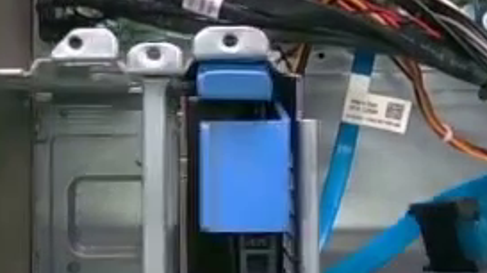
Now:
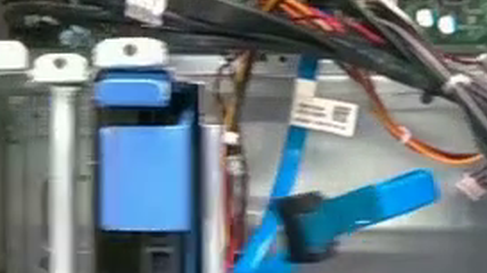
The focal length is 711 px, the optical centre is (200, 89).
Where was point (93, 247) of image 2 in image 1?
[182, 250]
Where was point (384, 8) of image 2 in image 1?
[438, 2]
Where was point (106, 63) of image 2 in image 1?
[203, 54]
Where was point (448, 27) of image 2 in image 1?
out of view
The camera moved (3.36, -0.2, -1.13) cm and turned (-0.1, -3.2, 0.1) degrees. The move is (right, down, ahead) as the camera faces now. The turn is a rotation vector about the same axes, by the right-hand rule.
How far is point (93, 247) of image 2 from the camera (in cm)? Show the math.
In image 1: (182, 250)
Lens distortion: small
With the camera's turn undone = (182, 250) rotated by (0.1, 3.2, -0.1) degrees = (222, 249)
Disparity in x = 222 − 93 = 129 px
Pixels from centre = 222 − 200 = 22 px
Depth = (focal length × move right − pixels from centre × move ahead) / disparity = (711 × 3.36 − 22 × (-1.13)) / 129 = (2388.96 − (-24.86)) / 129 = 2413.82 / 129 = 18.7 cm
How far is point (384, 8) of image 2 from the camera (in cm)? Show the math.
In image 1: (438, 2)
Lens distortion: small
With the camera's turn undone = (438, 2) rotated by (0.1, 3.2, -0.1) degrees = (483, -2)
Disparity in x = 483 − 384 = 99 px
Pixels from centre = 483 − 200 = 283 px
Depth = (focal length × move right − pixels from centre × move ahead) / disparity = (711 × 3.36 − 283 × (-1.13)) / 99 = (2388.96 − (-319.79)) / 99 = 2708.75 / 99 = 27.4 cm
